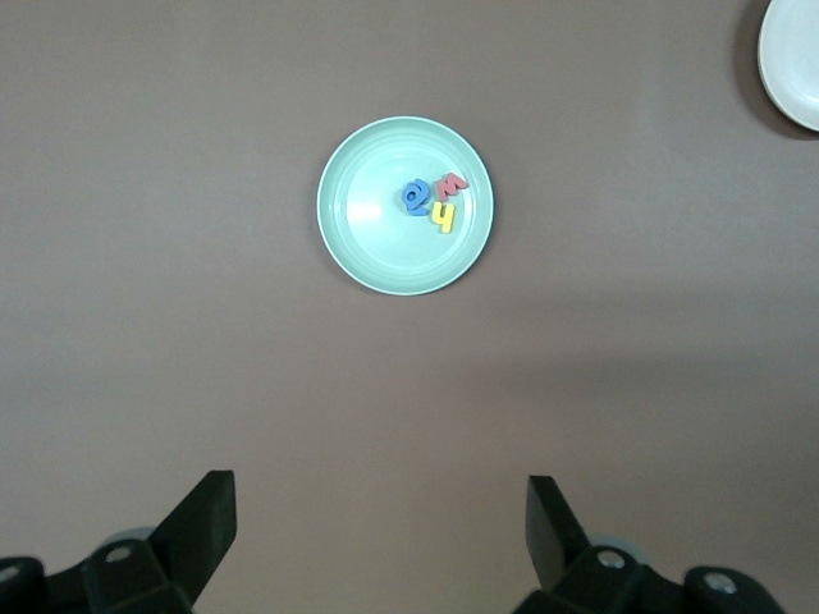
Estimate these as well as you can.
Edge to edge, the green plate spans 0.199 meters.
